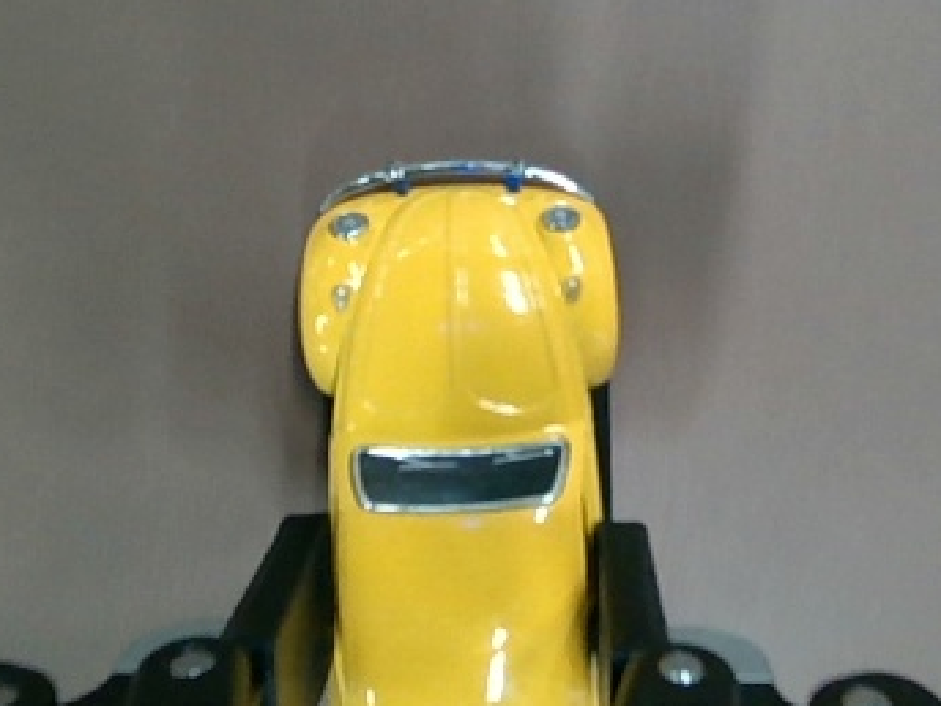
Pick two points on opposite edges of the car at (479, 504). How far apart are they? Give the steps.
Actual size ≈ 3.8 cm
Opposite edges: (329, 504), (603, 504)
Apparent size = 603 − 329 = 274 px
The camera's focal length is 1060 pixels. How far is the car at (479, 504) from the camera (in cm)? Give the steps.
Depth = focal length × actual size ÷ apparent size = 1060 × 3.8 ÷ 274 = 14.7 cm
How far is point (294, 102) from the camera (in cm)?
16.6
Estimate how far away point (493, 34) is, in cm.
16.7
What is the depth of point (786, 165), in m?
0.172
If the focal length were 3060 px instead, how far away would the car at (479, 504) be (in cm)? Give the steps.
Depth = focal length × actual size ÷ apparent size = 3060 × 3.8 ÷ 274 = 42.4 cm
